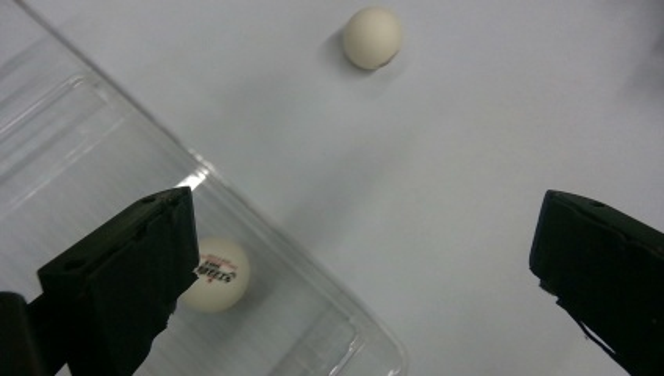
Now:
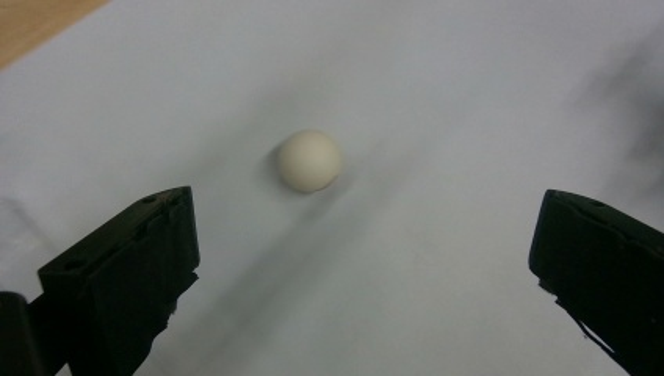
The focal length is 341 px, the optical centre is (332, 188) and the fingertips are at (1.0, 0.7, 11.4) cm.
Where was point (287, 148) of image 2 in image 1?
[352, 23]
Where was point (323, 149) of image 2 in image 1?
[388, 22]
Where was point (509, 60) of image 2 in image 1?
out of view
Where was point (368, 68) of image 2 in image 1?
out of view
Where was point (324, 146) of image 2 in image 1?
[389, 19]
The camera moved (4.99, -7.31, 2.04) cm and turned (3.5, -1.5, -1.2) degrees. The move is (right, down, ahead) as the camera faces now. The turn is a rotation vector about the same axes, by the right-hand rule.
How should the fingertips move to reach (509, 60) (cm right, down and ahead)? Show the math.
Match in image 1: out of view, so can't triangulate
Depth ≈ 28.1 cm
Right of the camera ≈ 14.8 cm
Down from the camera ≈ -10.7 cm
Offset = (right, down, depth) - fingertips = (14.8, -10.7, 28.1) - (1.0, 0.7, 11.4) = (13.8, -11.4, 16.7) cm
Between the fingers? no
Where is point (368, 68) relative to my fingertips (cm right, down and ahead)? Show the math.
Match in image 1: out of view, so can't triangulate
Depth ≈ 26.5 cm
Right of the camera = (x - centre x) · depth / focal length = (368 - 332) · 26.5 / 341 = 2.8 cm
Down from the camera = (y - centre y) · depth / focal length = (68 - 188) · 26.5 / 341 = -9.3 cm
Offset = (right, down, depth) - fingertips = (2.8, -9.3, 26.5) - (1.0, 0.7, 11.4) = (1.8, -10.0, 15.1) cm
Between the fingers? no
